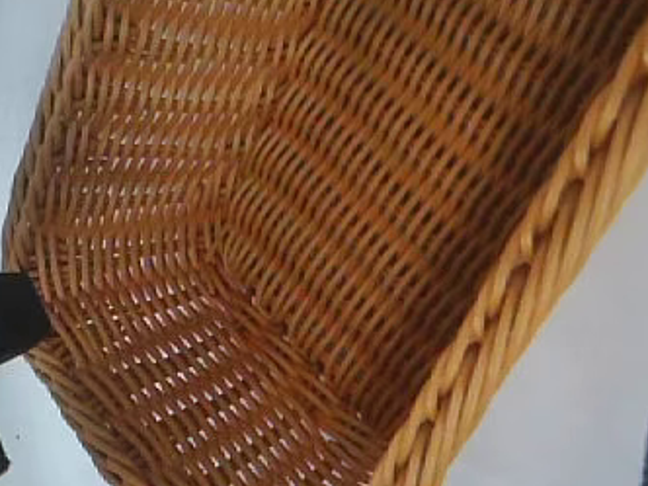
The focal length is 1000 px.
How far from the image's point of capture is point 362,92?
347 millimetres

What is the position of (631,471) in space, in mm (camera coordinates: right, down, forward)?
(90, 66, 297)

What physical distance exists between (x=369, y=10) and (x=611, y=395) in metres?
0.148

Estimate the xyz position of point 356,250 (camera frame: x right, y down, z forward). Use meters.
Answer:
(0.013, 0.003, 0.357)

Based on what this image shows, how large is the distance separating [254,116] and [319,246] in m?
0.056

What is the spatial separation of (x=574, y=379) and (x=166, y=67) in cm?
17.1

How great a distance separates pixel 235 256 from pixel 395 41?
0.113 metres

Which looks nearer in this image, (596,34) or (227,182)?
(596,34)

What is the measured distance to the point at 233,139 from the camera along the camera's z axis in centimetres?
38.2

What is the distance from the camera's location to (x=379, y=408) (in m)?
0.352

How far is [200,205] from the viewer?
0.395 meters

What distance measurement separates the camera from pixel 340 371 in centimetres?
36.5

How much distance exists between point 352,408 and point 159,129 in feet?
0.401

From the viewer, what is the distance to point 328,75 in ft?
1.165

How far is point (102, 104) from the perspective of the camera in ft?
1.108

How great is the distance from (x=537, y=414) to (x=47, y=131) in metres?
0.185

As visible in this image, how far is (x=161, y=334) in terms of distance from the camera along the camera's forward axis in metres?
0.370

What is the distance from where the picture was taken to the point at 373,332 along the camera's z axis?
0.354 meters

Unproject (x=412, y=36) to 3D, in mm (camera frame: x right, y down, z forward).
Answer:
(30, -69, 328)
